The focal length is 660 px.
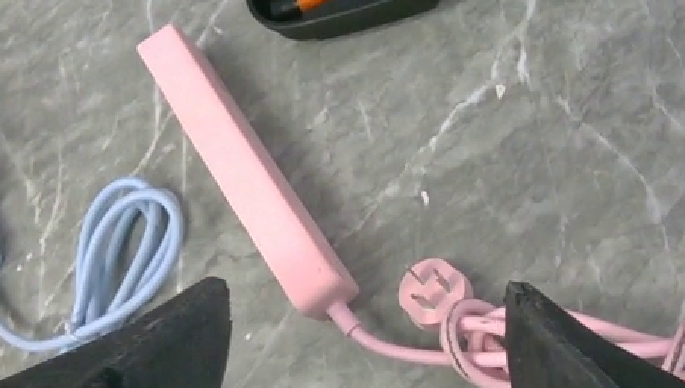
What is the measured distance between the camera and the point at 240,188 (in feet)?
1.177

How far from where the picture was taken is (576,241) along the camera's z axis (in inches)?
13.06

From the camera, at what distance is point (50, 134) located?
47.4 cm

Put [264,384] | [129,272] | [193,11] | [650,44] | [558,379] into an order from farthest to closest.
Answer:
[193,11] > [129,272] > [264,384] > [650,44] > [558,379]

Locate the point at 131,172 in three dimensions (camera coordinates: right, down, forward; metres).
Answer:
(-0.137, -0.014, 0.442)

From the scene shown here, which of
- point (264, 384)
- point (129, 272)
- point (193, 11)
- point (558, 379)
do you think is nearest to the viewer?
point (558, 379)

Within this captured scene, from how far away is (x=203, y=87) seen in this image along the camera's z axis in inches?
15.11

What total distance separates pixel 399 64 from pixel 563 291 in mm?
163

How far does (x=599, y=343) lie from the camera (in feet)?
0.321

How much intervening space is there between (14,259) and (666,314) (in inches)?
16.02

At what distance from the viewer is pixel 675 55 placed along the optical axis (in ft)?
1.108

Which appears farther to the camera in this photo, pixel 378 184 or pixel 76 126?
pixel 76 126

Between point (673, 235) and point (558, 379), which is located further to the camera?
point (673, 235)

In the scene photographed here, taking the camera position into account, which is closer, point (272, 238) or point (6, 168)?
point (272, 238)

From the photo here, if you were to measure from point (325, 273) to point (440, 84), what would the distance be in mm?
132

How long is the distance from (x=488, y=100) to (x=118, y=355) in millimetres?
303

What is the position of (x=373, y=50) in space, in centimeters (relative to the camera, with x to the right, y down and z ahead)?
(2.0, -8.7, 40.1)

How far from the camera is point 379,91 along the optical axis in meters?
0.393

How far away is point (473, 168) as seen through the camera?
1.184 feet

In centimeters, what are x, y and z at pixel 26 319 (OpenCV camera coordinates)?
(-20.6, 8.2, 44.1)

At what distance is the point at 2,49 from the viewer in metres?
0.511

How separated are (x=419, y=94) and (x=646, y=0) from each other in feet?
0.442

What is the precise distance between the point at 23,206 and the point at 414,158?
0.907 ft
